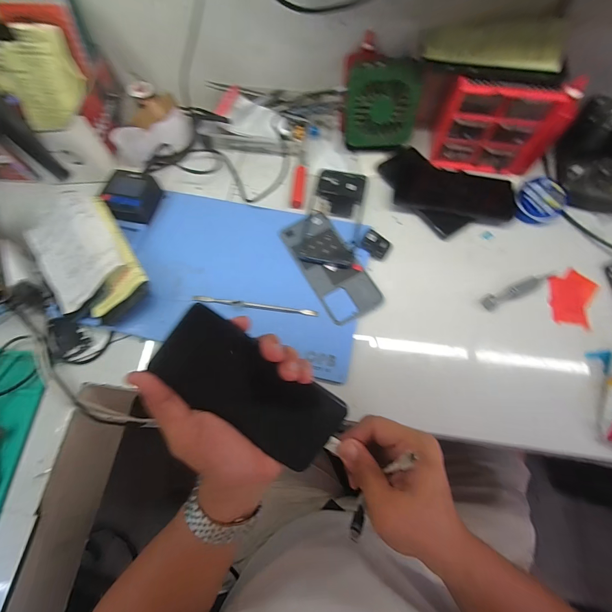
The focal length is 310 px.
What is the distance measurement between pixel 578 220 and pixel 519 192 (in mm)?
98

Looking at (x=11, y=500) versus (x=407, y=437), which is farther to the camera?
(x=11, y=500)

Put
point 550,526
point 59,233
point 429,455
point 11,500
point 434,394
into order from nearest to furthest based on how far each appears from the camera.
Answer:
point 429,455
point 11,500
point 59,233
point 434,394
point 550,526

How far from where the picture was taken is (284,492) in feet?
1.644

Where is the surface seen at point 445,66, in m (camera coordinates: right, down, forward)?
(0.170, -0.292, 0.381)

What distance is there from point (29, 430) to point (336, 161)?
0.534m

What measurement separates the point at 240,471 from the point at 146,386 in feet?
0.315

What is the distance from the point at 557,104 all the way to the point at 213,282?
1.565 ft

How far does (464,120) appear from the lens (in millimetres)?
422

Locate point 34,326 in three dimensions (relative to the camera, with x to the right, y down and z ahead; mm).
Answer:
(-337, 26, 388)

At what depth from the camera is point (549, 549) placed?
92.9cm

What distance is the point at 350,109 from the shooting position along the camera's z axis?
435mm

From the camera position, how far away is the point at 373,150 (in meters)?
0.494

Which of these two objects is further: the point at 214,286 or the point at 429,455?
the point at 214,286

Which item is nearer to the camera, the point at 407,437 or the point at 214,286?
the point at 407,437

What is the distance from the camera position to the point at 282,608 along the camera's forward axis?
0.298 meters

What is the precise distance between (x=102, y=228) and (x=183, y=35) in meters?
0.274

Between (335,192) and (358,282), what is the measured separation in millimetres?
149

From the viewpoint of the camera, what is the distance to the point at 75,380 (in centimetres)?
37.5

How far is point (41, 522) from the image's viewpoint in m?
0.336

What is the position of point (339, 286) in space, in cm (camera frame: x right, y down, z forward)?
(4.4, -2.6, 40.6)

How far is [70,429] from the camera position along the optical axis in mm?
363

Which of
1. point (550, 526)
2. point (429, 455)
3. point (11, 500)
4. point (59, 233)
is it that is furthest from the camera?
point (550, 526)
